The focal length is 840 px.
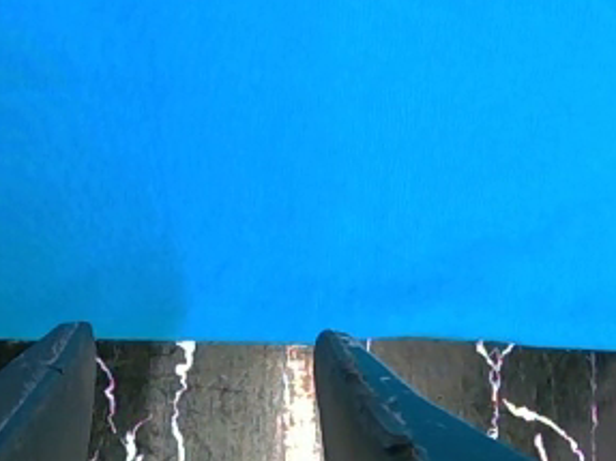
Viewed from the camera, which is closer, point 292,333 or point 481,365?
point 292,333

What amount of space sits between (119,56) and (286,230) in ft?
0.198

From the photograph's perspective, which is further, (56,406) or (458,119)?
(458,119)

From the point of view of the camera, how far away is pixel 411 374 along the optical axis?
0.238m

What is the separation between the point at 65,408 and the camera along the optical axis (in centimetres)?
11.7

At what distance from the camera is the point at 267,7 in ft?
0.719

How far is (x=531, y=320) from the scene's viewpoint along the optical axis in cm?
25.6

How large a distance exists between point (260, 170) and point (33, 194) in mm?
59

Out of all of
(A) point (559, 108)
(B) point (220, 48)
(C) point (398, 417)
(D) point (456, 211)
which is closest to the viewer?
(C) point (398, 417)

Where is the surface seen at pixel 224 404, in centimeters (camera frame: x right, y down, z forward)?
(-2.1, 4.3, 20.8)

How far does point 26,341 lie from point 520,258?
0.480 ft

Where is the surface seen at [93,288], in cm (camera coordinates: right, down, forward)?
(-5.0, 1.3, 19.0)

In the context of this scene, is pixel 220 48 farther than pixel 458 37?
No

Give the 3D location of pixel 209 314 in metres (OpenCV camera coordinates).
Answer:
(-0.025, 0.021, 0.204)

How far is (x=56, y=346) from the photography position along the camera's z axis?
0.128m

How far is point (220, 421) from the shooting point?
0.678 feet

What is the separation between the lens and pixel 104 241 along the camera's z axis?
192 mm

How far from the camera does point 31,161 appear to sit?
0.604ft

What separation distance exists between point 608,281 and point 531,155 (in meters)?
0.049

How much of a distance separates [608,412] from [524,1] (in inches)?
5.20

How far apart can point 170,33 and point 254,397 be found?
9.4cm

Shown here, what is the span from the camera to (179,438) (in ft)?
0.658

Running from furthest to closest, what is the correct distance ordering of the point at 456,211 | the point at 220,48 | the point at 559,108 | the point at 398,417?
the point at 559,108, the point at 456,211, the point at 220,48, the point at 398,417
